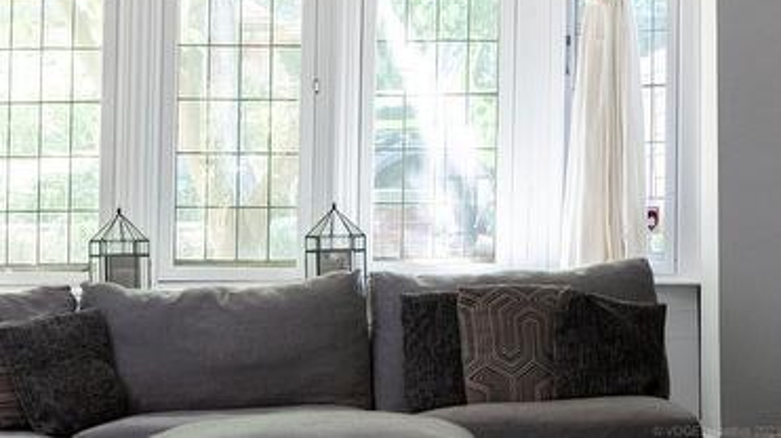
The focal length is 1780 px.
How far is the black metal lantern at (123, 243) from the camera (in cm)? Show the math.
Edges: (120, 207), (120, 286)
Actual size ≈ 33.6 cm
Size in the image = 286 − 207 = 79 px
Distance from the camera = focal length × actual size / size in the image = 1780 × 33.6 / 79 = 757.1 cm
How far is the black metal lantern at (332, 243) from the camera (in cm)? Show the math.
Edges: (334, 202), (334, 272)
Actual size ≈ 30.3 cm
Size in the image = 272 − 202 = 70 px
Distance from the camera = focal length × actual size / size in the image = 1780 × 30.3 / 70 = 770.5 cm
